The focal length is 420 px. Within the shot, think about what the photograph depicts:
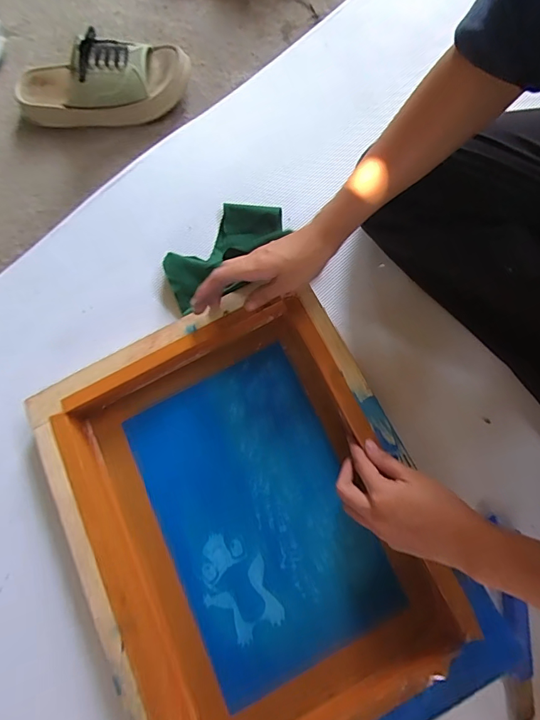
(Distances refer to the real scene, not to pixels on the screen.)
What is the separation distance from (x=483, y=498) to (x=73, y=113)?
0.711 metres

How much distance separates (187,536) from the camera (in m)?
0.456

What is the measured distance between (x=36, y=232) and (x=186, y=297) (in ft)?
0.874

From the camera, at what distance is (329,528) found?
44.0 cm

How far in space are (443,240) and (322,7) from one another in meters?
0.473

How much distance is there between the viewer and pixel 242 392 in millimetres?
474

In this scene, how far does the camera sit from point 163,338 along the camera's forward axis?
46.4cm

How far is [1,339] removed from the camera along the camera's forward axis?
1.743ft

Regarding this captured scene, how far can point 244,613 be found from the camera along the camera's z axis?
0.437 m

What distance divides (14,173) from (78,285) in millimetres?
239

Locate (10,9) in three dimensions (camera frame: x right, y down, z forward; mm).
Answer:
(-419, -575, 687)

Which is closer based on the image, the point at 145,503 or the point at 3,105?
the point at 145,503

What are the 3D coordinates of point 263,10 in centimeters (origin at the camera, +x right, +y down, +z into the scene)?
(-1.0, -53.5, 59.9)

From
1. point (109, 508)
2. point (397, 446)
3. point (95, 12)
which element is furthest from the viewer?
point (95, 12)

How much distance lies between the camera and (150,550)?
0.449 m

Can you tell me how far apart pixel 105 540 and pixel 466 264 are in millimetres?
438

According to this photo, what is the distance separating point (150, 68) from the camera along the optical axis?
1.852 feet

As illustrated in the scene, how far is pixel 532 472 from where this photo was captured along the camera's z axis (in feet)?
1.382

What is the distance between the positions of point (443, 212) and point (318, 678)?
17.57 inches

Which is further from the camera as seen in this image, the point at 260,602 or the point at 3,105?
the point at 3,105

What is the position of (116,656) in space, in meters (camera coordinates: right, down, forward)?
(-0.129, 0.254, 0.416)

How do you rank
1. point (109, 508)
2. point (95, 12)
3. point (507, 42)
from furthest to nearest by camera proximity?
1. point (95, 12)
2. point (109, 508)
3. point (507, 42)

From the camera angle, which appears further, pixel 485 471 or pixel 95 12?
pixel 95 12
